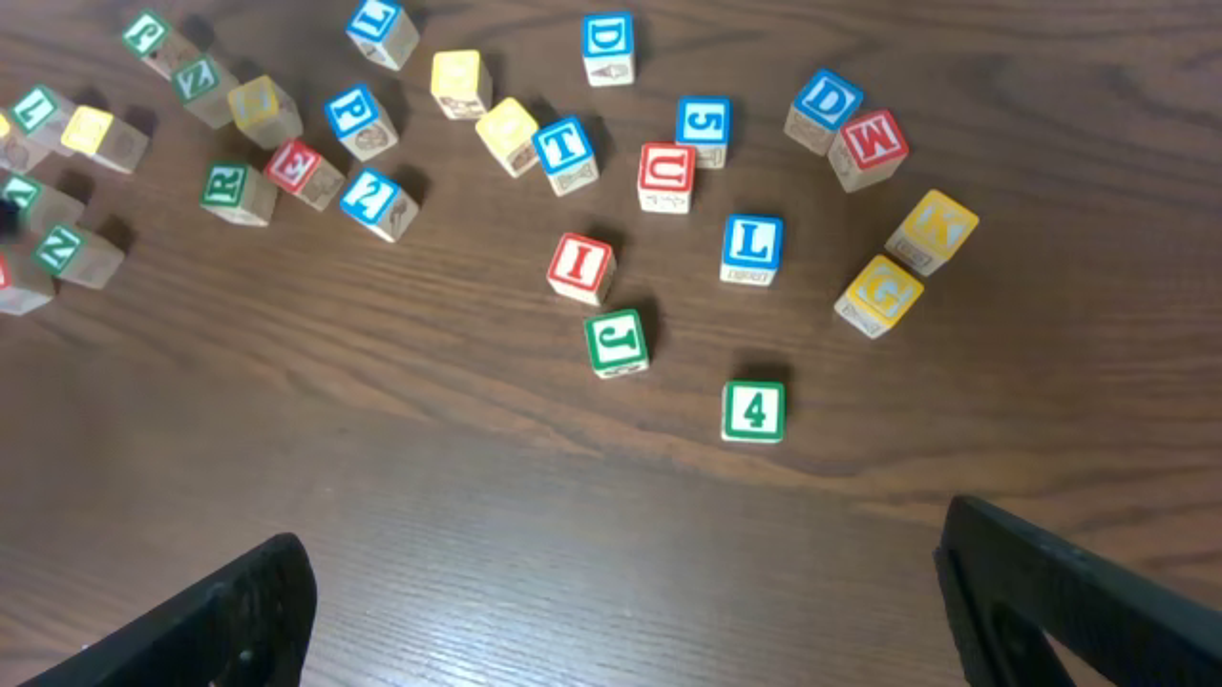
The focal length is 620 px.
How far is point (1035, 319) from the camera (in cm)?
34.4
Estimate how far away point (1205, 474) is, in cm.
31.9
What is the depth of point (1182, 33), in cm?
36.7
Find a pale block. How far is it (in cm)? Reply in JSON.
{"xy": [583, 260], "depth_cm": 35.1}
